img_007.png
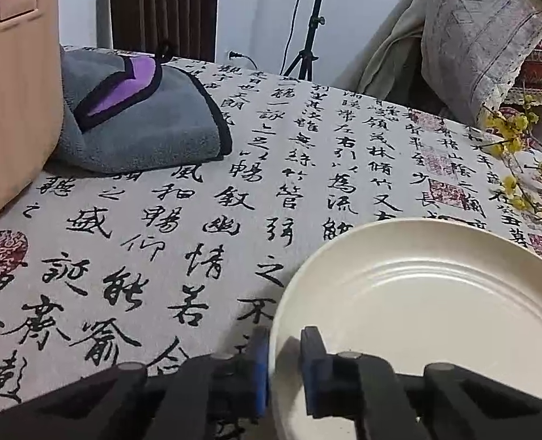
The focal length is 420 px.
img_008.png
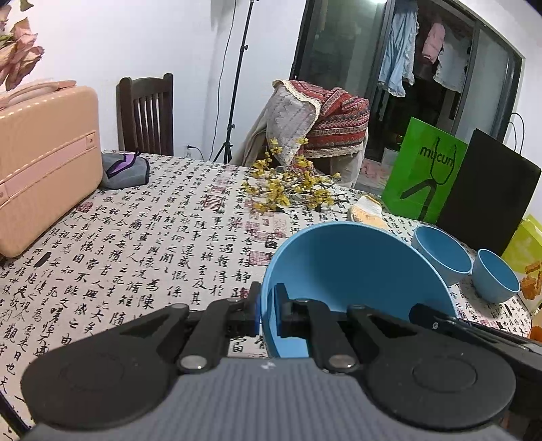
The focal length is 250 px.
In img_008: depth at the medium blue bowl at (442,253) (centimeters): 46.5
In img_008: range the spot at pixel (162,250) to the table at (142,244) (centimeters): 3.7
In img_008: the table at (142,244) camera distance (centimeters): 37.7
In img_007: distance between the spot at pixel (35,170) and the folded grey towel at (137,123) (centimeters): 8.3
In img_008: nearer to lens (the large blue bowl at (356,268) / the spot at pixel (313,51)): large blue bowl at (356,268)
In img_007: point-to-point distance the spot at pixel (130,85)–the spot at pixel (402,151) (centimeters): 23.1
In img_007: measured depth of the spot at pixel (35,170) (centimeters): 21.8
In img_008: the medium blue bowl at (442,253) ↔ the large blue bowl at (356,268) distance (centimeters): 40.8
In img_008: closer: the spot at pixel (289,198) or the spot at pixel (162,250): spot at pixel (162,250)
